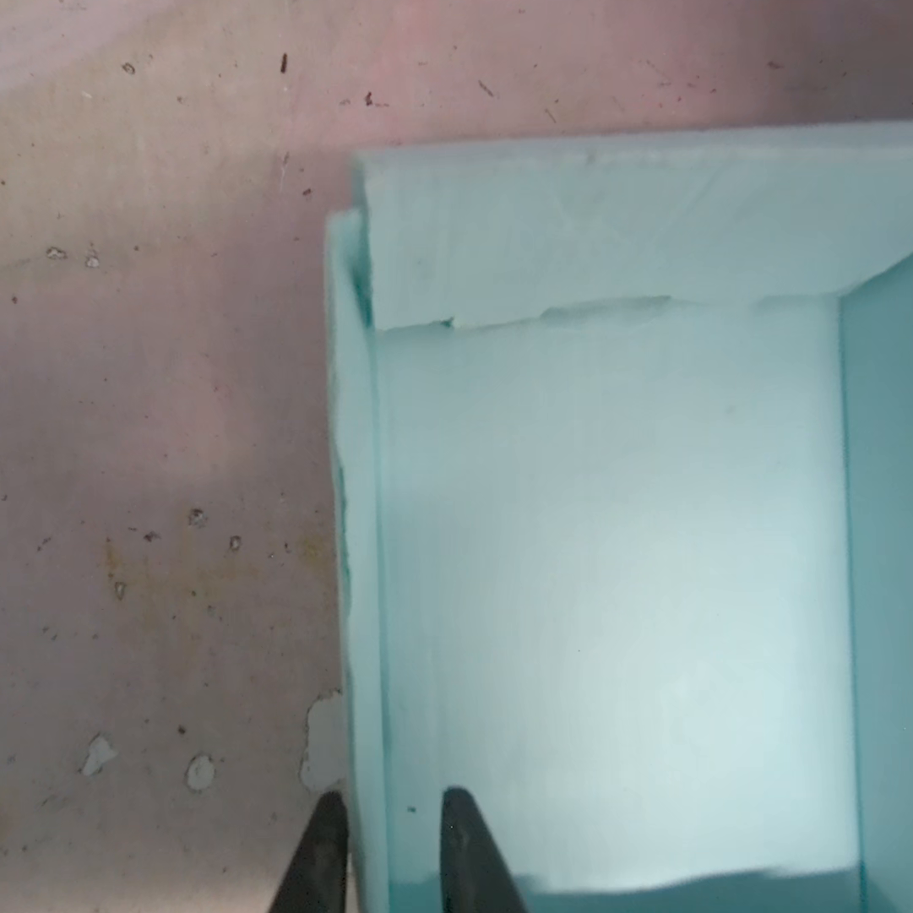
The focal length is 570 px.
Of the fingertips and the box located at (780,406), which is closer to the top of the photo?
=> The box located at (780,406) is closer to the top edge than the fingertips.
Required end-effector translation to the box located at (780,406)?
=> It needs 8.9 centimetres right, 4.5 centimetres up and 5.9 centimetres forward.
